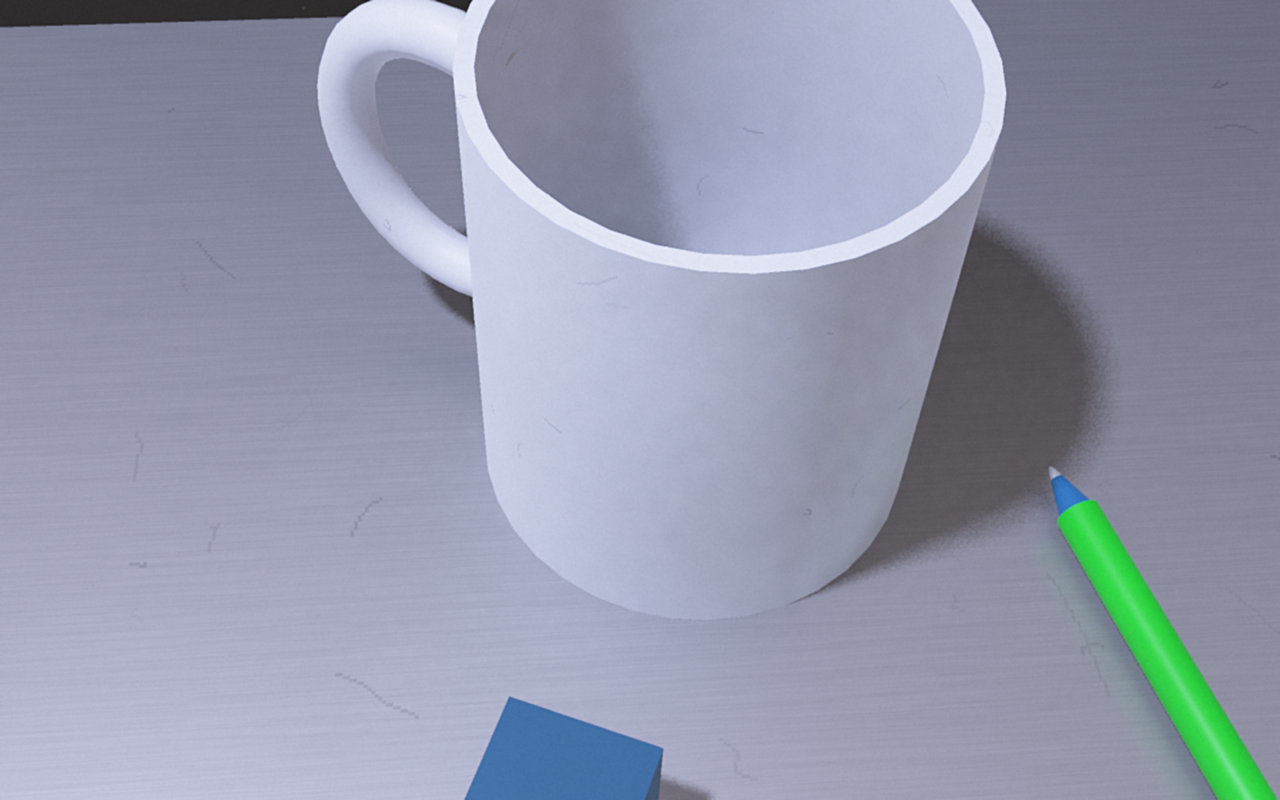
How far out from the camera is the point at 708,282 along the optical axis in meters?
0.214

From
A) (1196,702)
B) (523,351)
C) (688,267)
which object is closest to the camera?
(688,267)

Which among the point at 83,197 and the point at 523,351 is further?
the point at 83,197

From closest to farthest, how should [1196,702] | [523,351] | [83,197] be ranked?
[523,351], [1196,702], [83,197]

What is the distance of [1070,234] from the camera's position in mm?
346

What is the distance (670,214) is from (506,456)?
0.064 metres

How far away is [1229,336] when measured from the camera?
330 mm

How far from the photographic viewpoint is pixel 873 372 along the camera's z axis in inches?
9.48

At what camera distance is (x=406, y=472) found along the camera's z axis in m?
0.305

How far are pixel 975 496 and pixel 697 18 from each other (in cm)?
10.3

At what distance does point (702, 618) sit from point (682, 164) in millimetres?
85

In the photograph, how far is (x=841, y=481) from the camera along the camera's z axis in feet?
0.863

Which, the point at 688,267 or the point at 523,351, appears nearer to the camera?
the point at 688,267

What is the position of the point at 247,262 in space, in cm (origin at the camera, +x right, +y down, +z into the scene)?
(-8.1, -2.8, 33.5)

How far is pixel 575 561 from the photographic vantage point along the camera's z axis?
0.285m

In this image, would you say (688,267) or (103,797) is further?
(103,797)

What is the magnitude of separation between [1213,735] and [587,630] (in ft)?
0.352

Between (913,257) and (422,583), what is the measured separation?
0.116 m

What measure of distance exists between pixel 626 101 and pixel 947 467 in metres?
0.093

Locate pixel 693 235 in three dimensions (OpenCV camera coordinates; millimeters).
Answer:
(11, -33, 321)

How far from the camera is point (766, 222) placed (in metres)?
0.314

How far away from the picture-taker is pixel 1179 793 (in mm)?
271

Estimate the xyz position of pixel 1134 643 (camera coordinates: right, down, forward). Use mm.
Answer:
(86, 42, 282)
